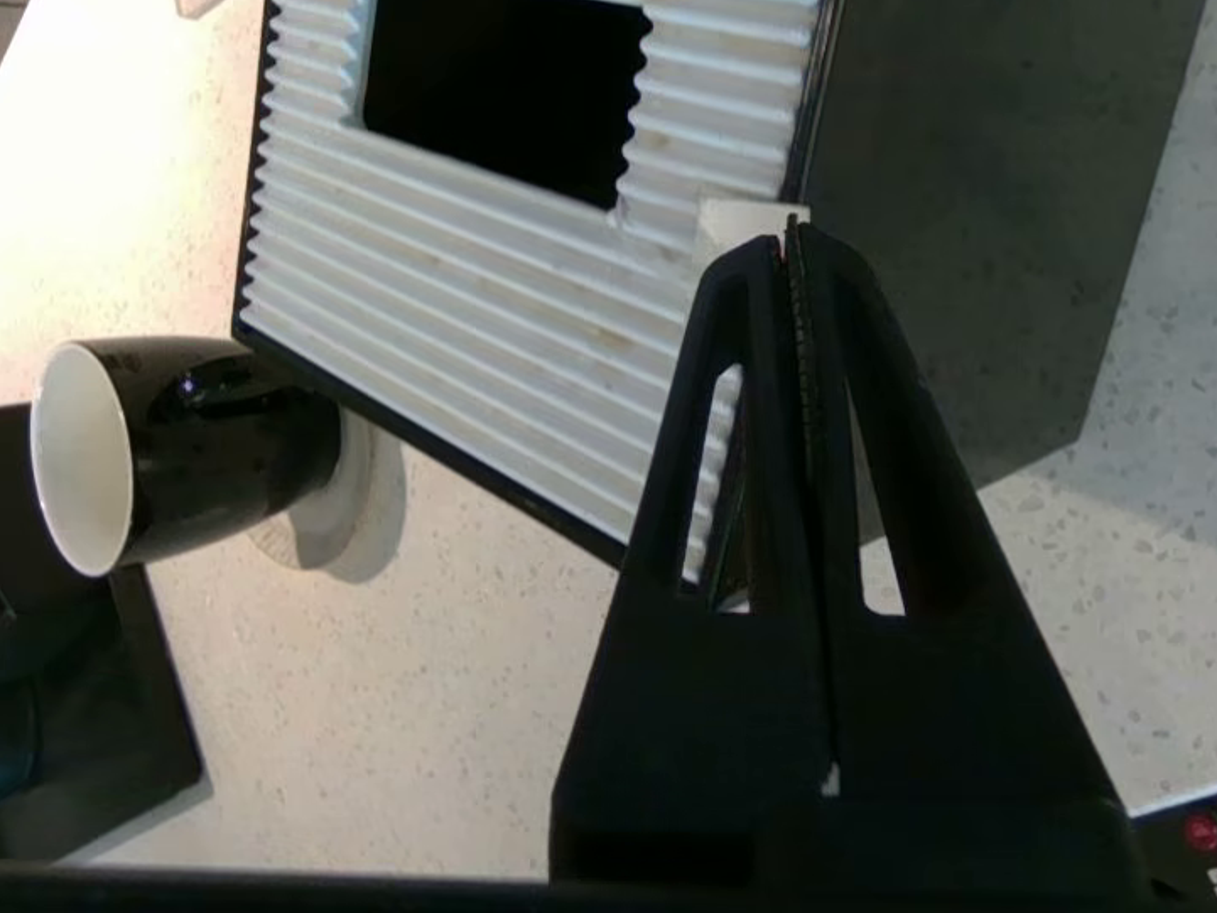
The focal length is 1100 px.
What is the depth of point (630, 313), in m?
0.160
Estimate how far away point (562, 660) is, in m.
0.397
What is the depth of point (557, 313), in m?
0.169
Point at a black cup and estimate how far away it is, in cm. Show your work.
Position in the image: (186, 442)
Opposite edges: (153, 338), (212, 540)
Apparent span = √((212 - 153)² + (540 - 338)²) = 210 px
Physical span ≈ 8.2 cm
Depth = focal length · physical span / apparent span = 1100 · 8.2 / 210 = 43.0 cm
